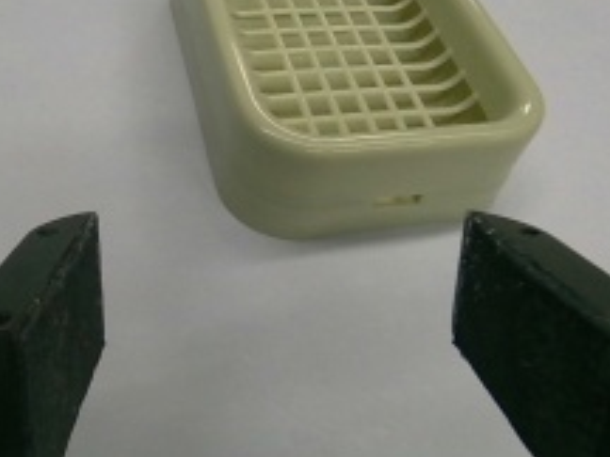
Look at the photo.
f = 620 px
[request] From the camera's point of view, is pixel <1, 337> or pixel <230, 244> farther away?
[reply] pixel <230, 244>
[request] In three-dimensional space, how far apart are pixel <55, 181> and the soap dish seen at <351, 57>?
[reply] 3.9 inches
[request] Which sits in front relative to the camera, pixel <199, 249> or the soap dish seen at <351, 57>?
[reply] pixel <199, 249>
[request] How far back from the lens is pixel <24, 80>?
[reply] 7.2 inches
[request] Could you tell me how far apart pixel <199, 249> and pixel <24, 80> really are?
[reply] 3.2 inches
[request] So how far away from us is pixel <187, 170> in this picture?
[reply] 6.9 inches
